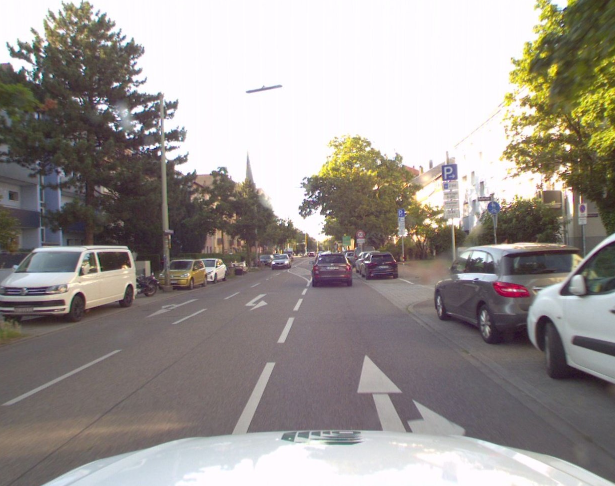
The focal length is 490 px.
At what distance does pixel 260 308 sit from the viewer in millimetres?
13339

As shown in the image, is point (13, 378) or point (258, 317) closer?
point (13, 378)

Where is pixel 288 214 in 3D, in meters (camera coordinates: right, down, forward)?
(-2.99, -4.42, 78.82)

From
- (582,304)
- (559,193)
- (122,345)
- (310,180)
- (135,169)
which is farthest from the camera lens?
(310,180)

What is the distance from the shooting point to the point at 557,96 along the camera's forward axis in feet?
14.3

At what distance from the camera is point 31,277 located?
1251 centimetres

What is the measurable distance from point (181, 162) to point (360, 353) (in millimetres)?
24077

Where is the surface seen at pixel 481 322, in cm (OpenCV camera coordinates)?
(288, 130, 798)

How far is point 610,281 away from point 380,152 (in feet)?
150

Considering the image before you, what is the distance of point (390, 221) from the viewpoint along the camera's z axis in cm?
3578

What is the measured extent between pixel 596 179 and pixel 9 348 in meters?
22.5

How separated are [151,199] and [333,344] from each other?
18126 millimetres

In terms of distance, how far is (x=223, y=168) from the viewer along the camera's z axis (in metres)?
35.4

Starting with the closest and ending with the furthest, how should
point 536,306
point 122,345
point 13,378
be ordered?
point 536,306
point 13,378
point 122,345

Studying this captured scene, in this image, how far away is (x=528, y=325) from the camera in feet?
20.4

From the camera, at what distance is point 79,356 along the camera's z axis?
318 inches

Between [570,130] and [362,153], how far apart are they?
2896 centimetres

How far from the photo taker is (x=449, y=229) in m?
48.2

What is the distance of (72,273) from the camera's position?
42.1 feet

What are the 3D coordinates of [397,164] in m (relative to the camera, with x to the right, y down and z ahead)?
(8.80, -7.56, 47.52)

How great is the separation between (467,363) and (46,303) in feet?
33.6

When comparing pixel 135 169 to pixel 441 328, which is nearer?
pixel 441 328

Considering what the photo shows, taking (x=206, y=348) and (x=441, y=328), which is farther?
(x=441, y=328)
